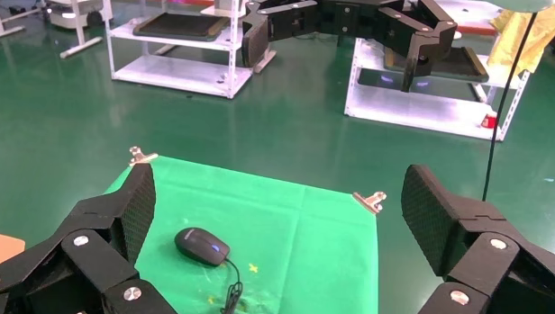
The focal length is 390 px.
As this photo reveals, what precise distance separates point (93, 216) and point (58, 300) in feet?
0.088

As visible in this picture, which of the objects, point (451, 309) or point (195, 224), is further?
point (195, 224)

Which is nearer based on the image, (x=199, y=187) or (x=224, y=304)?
(x=224, y=304)

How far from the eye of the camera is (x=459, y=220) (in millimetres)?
121

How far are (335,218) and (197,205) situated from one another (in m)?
0.294

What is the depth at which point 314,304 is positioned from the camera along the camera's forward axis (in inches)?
25.86

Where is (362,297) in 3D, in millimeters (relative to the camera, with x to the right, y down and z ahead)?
(145, 240, 680)

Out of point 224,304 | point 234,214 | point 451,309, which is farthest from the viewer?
point 234,214

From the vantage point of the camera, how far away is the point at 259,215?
825mm

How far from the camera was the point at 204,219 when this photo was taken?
31.40 inches

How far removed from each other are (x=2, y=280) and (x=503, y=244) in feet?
0.415

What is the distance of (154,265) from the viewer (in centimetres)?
68.6

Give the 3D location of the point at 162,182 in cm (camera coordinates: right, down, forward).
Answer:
(-26.2, 5.7, 88.1)

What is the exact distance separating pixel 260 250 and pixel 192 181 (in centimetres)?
25.2

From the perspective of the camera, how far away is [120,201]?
126 mm

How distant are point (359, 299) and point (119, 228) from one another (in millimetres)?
626

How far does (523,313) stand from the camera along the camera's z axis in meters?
0.103

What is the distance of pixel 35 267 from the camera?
9.4 cm

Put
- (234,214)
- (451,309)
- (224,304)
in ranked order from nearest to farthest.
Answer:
(451,309) → (224,304) → (234,214)

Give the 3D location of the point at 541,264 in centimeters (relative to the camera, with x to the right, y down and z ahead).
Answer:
(6.7, 2.7, 10.2)

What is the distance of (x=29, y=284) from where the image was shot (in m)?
0.092

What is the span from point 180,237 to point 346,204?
14.59 inches
